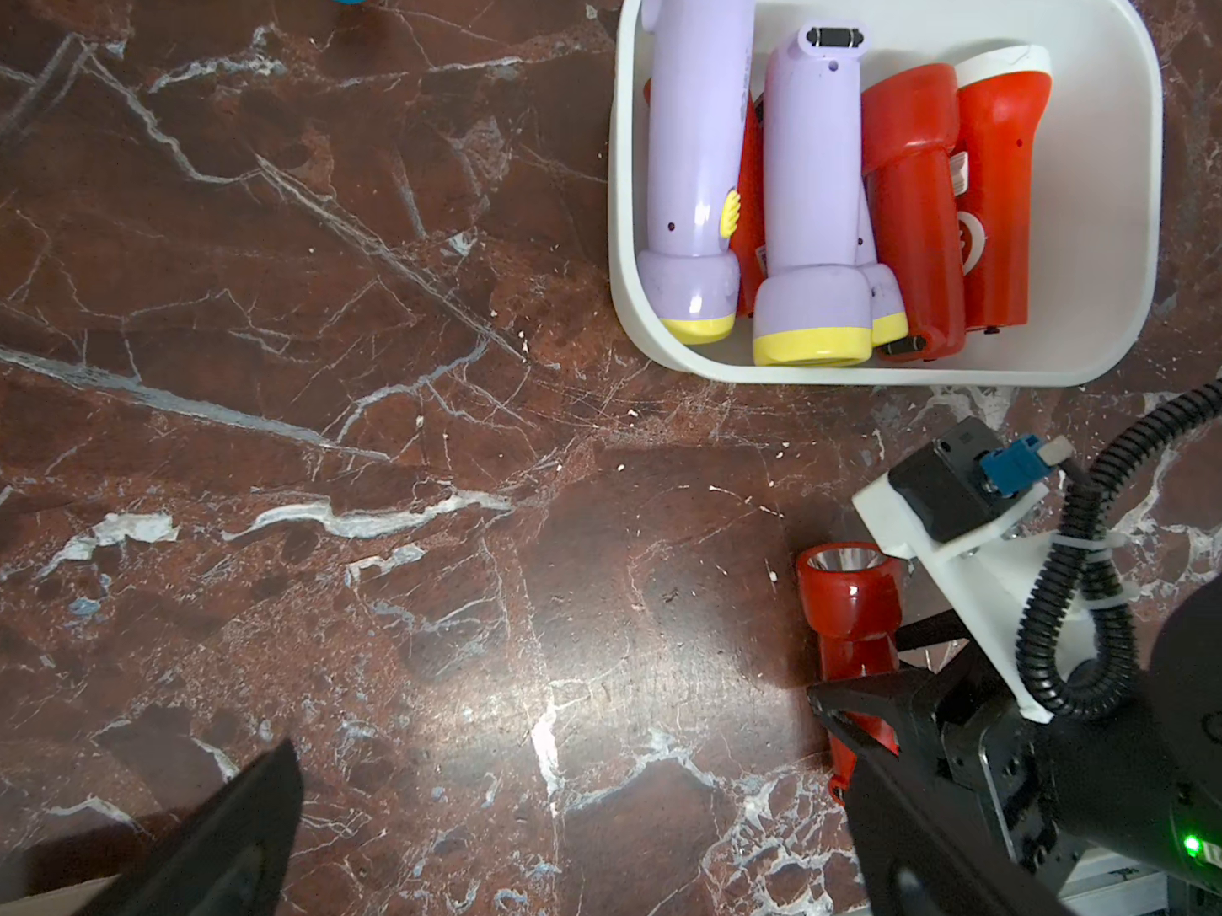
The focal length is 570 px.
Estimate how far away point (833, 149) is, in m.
0.22
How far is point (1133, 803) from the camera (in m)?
0.17
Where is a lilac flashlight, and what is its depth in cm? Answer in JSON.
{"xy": [702, 10], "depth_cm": 19.6}
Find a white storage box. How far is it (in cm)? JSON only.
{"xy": [938, 7], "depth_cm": 24.8}
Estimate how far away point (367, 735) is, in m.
0.26
